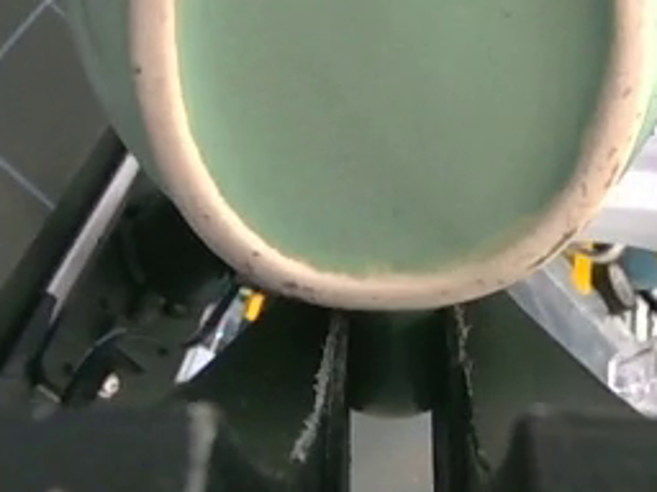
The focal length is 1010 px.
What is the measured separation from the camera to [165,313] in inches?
21.17

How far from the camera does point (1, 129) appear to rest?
51.8 centimetres

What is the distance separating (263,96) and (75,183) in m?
0.476

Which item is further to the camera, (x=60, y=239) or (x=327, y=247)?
(x=60, y=239)

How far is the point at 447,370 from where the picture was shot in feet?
0.305

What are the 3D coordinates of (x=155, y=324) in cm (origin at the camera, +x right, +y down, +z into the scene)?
(-8.8, 3.9, 53.4)

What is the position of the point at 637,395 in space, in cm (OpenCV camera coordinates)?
(27.4, 13.2, 89.4)

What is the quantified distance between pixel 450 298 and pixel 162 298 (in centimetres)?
45.0

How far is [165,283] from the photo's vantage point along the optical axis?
526mm

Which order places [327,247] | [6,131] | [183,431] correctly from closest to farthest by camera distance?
1. [183,431]
2. [327,247]
3. [6,131]

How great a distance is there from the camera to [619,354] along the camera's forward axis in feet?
3.018

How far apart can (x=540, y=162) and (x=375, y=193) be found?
0.015 metres

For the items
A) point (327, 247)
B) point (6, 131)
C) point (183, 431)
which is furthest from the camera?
point (6, 131)

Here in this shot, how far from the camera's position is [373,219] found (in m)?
0.089

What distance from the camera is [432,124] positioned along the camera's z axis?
0.277ft

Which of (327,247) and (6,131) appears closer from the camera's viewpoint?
(327,247)

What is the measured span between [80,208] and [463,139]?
0.476m

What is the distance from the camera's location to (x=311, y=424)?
0.261ft

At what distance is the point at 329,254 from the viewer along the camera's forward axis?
91 mm

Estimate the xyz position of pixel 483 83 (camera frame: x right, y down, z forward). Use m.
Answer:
(0.013, -0.013, 0.082)

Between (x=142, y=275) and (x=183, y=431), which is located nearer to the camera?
(x=183, y=431)

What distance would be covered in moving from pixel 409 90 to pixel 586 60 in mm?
15
